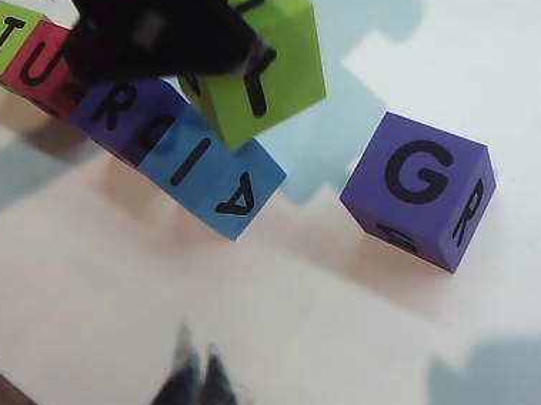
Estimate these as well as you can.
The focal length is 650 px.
Suppose a gust pushed the blue block at pixel (219, 184) leftward in the camera's view. Would that bring it nearer to the purple block at pixel (421, 184) side to side?
Answer:
No.
Poking the purple block at pixel (421, 184) so it moves toward the image's vertical centre line: right or left side?
Answer:
Right.
